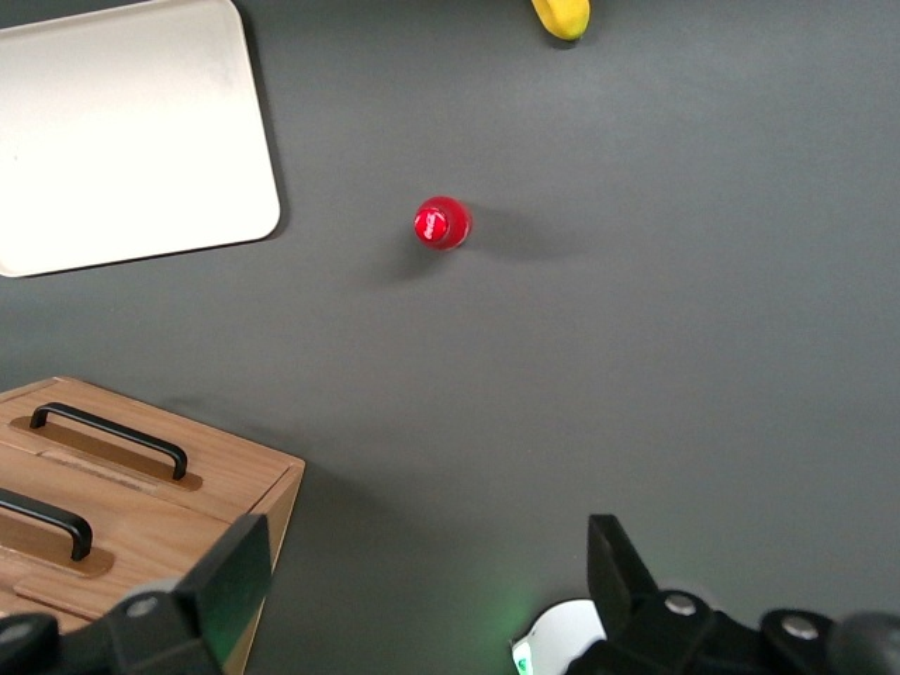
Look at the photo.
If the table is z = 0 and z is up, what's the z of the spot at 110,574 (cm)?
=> 27.8
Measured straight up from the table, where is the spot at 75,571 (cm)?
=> 28.6
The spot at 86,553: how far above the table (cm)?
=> 26.9
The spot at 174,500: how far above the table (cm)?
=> 16.0
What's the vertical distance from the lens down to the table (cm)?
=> 63.5
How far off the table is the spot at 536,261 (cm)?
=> 0.0
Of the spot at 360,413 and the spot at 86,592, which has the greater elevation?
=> spot at 86,592
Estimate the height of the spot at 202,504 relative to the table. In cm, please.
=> 15.2
